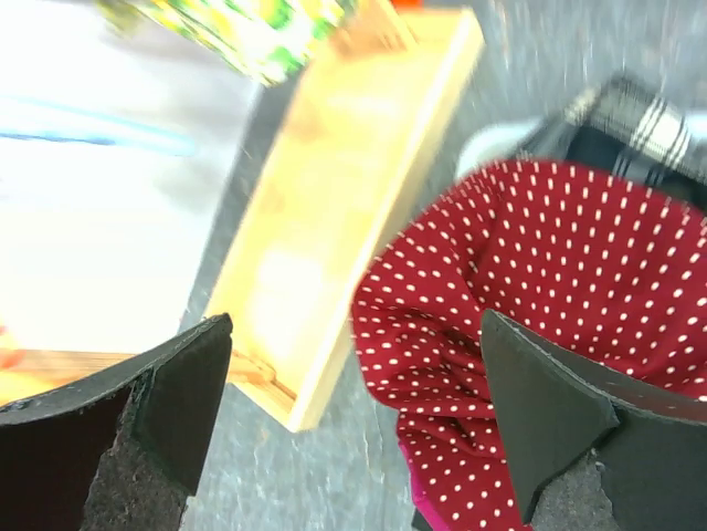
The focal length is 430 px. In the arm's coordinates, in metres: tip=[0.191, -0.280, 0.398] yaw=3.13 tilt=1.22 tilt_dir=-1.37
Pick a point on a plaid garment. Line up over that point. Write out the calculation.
Plaid garment: pixel (620, 129)
Going straight down, the gripper lands at: (541, 366)
Offset right in the picture ≈ 0.104 m
Offset up in the picture ≈ 0.174 m
Picture right, in the arm's axes = (cos(yaw), sin(yaw)) = (cos(3.13), sin(3.13)) = (-1.000, 0.012)
Picture up, in the arm's axes = (-sin(yaw), cos(yaw)) = (-0.012, -1.000)
Move = offset right · picture right + offset up · picture up = 0.104 · (-1.000, 0.012) + 0.174 · (-0.012, -1.000) = (-0.106, -0.173) m
Target = tip + move = (0.191, -0.280) + (-0.106, -0.173) = (0.085, -0.453) m
Length of the move = √((-0.106)² + (-0.173)²) = 0.203 m
Lined up already (within 0.02 m)? 0.203 ≥ 0.02, so no
